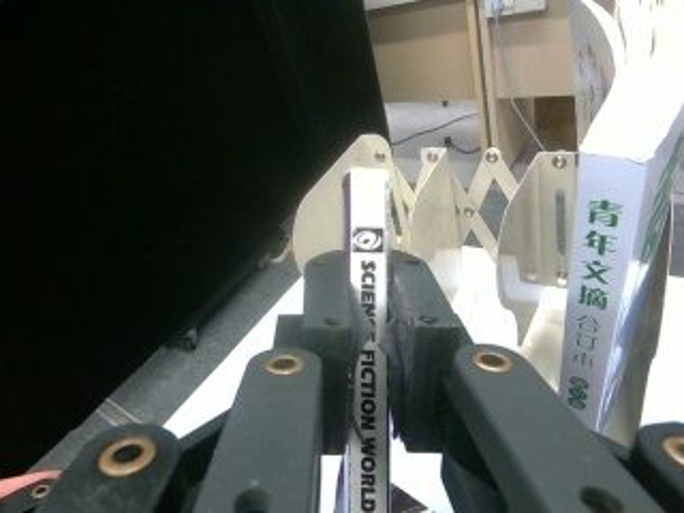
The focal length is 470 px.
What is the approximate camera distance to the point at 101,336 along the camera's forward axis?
47.42 inches

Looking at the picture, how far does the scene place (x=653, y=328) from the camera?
0.746ft

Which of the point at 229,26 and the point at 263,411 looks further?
the point at 229,26

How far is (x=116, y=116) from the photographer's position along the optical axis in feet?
3.609

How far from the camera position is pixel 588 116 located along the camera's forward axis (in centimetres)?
26.5

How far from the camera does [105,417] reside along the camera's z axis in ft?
4.254

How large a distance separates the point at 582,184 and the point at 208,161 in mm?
1331

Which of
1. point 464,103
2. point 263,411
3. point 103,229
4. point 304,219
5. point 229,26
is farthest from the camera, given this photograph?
point 464,103

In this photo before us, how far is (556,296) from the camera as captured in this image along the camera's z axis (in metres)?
0.425

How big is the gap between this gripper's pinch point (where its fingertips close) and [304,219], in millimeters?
237

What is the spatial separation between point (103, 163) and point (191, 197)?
28.3 cm

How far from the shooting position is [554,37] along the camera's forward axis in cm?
138.2

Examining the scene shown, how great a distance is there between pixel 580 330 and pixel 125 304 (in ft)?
4.185

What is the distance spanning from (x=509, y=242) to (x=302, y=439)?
300 millimetres

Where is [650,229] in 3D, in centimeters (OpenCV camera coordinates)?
(10.6, -0.9, 16.4)

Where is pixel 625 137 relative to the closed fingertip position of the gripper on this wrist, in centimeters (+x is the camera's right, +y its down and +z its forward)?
(7.4, -3.9, 1.8)

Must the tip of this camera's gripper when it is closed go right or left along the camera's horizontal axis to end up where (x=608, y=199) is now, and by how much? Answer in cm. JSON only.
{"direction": "right", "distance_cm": 7.2}

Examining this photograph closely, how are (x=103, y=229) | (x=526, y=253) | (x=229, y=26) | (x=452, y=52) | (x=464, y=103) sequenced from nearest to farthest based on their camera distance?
(x=526, y=253), (x=103, y=229), (x=229, y=26), (x=452, y=52), (x=464, y=103)

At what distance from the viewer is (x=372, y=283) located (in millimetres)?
95

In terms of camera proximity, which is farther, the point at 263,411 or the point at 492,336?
the point at 492,336

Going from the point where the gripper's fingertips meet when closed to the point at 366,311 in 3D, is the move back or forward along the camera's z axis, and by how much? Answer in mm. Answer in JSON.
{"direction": "back", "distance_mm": 18}

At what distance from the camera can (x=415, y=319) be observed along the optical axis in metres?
0.081

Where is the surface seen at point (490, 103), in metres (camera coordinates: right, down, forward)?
(0.508, -0.525, 1.617)

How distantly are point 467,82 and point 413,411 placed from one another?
171.6cm

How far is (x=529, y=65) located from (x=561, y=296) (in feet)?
4.227

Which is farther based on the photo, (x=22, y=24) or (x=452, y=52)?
(x=452, y=52)

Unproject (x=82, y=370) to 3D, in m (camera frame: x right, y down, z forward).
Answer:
(-0.681, 0.300, 1.180)
